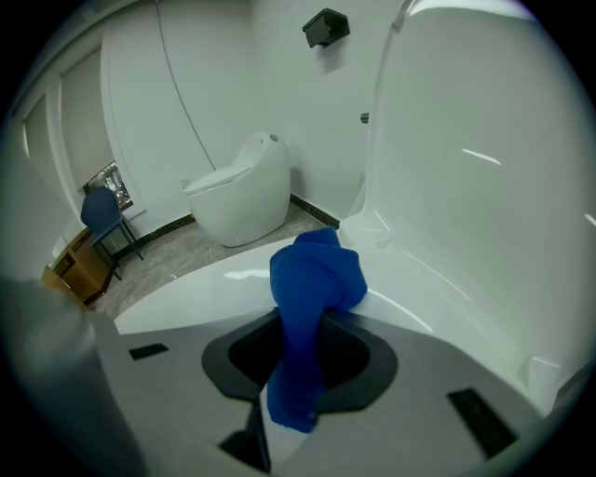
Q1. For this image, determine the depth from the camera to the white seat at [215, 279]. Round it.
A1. 13 cm

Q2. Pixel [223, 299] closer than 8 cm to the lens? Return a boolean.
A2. false

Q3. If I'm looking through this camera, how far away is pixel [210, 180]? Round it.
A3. 63 cm

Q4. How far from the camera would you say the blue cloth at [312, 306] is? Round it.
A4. 9 cm

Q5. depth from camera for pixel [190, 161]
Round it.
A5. 103 cm

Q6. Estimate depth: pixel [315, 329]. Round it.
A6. 9 cm

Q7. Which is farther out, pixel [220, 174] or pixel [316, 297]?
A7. pixel [220, 174]

